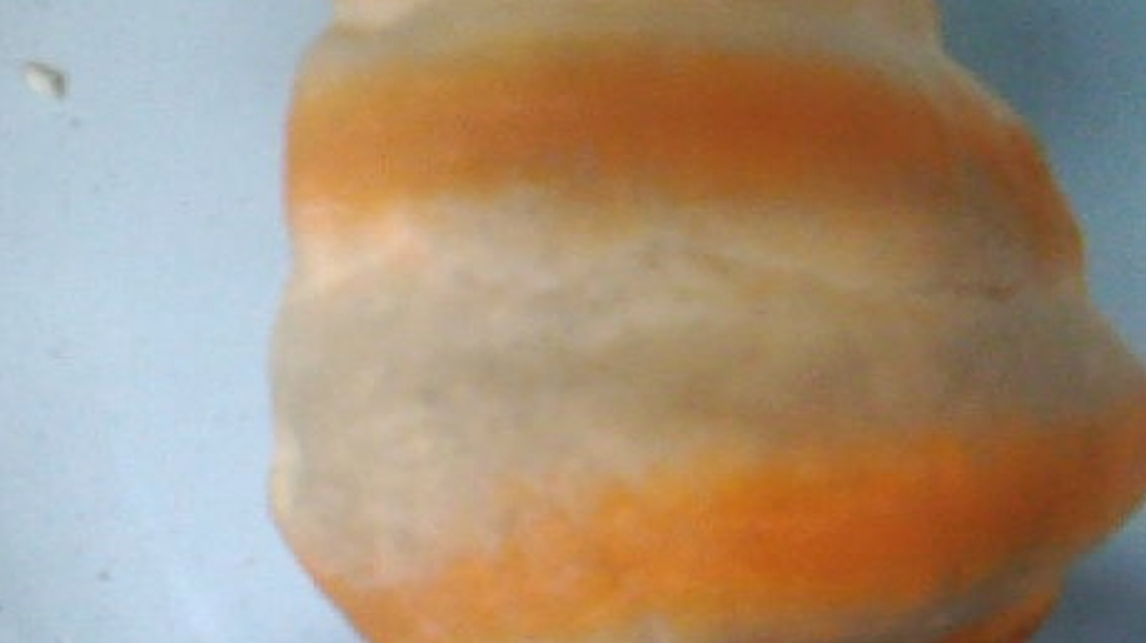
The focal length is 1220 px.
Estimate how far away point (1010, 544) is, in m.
0.090
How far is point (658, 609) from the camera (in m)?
0.084
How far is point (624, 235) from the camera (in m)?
0.088
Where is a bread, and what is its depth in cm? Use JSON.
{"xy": [701, 370], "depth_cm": 8.5}
